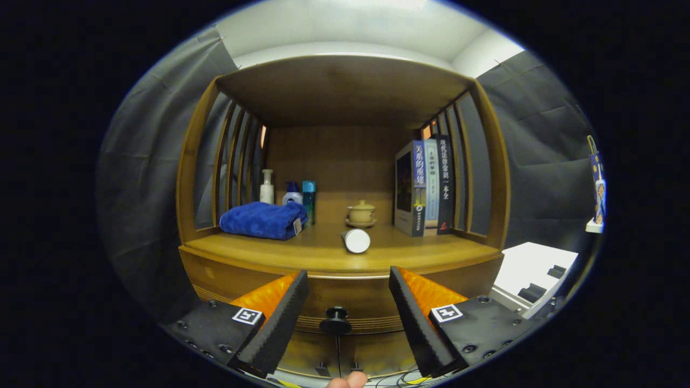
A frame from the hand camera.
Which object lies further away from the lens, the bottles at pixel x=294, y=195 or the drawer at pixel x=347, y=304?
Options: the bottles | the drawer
the bottles
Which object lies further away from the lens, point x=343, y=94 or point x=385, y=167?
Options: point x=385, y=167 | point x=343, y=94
point x=385, y=167
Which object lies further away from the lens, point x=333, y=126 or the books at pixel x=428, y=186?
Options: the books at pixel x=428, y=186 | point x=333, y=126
point x=333, y=126
